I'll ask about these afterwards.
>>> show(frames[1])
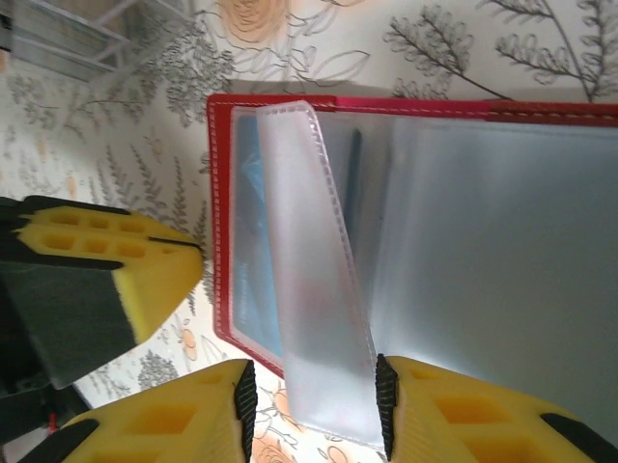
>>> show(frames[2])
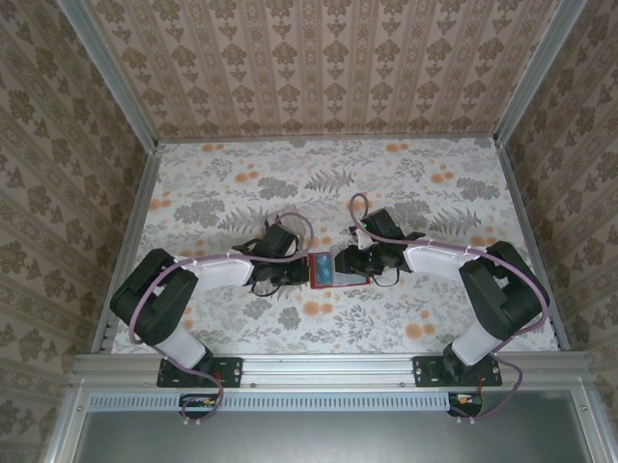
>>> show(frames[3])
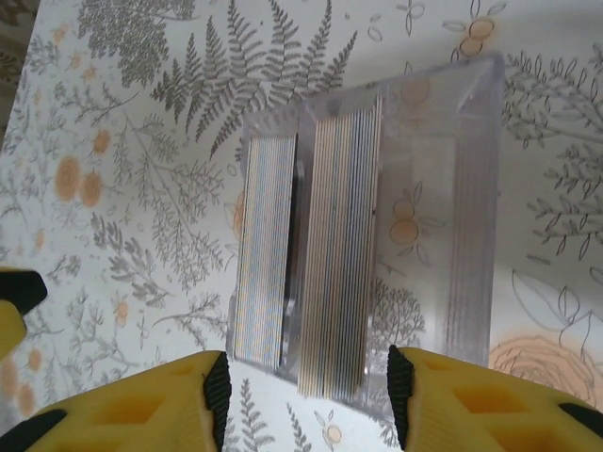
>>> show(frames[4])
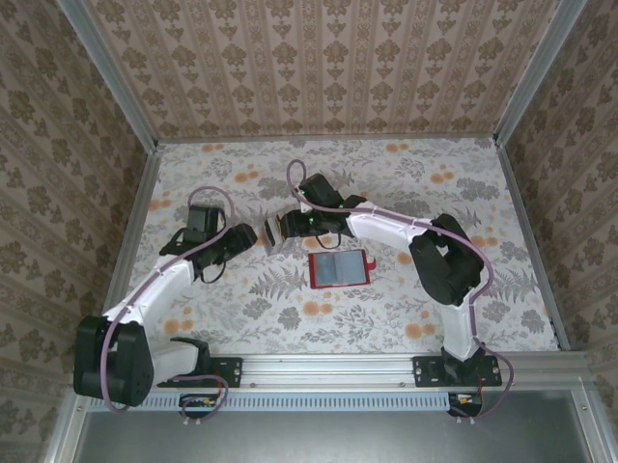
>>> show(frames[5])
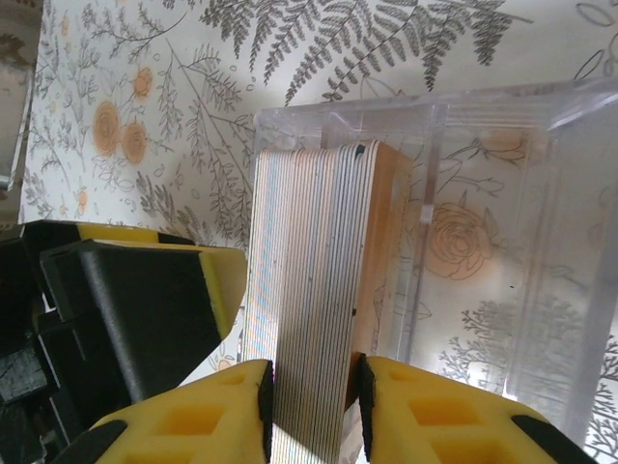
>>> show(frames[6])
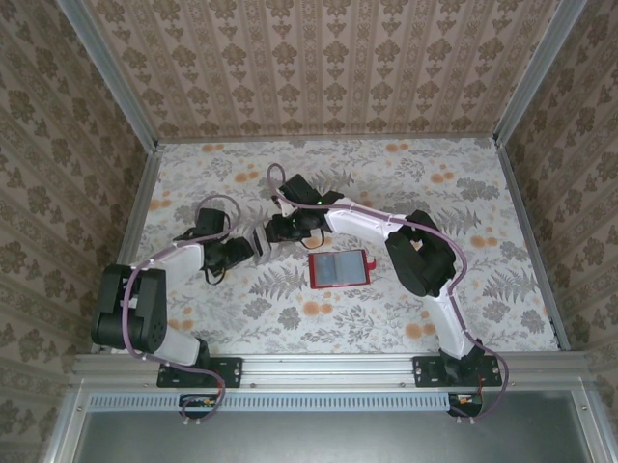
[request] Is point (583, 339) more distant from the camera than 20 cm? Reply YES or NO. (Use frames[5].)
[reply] NO
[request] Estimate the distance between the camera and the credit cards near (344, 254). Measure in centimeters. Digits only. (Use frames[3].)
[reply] 10.7
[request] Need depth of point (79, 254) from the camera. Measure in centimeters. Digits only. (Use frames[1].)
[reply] 13.0
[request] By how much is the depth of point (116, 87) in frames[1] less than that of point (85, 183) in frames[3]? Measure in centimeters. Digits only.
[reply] 9.9
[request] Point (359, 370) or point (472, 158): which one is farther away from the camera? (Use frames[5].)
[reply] point (472, 158)
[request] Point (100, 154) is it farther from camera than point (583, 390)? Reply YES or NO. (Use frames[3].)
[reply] YES
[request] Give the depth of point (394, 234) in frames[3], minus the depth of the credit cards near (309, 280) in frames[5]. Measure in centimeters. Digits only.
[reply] 7.5
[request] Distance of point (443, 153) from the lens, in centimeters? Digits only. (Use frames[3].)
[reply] 15.9
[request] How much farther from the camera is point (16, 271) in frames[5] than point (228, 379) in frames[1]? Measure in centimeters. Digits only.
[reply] 5.1
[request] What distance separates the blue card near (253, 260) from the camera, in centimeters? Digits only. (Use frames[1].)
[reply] 14.4
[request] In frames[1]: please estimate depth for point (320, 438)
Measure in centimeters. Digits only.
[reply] 14.8
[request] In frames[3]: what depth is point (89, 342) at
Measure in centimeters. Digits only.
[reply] 28.3
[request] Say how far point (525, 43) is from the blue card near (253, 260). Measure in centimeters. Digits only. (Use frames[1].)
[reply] 10.7
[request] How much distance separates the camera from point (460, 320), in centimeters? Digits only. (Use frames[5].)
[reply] 13.4
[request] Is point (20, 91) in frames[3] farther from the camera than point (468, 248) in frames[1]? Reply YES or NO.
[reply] YES
